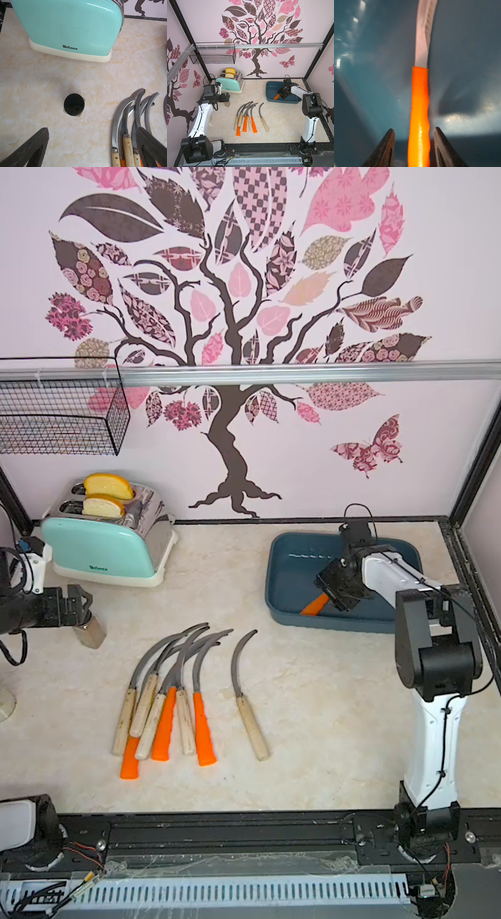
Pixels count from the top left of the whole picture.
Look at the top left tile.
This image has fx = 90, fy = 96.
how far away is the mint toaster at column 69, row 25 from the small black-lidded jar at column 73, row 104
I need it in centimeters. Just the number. 16.0
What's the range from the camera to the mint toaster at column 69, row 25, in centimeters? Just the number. 20.7
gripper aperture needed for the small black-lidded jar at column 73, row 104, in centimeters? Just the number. 4.2
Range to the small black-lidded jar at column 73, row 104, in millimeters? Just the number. 190
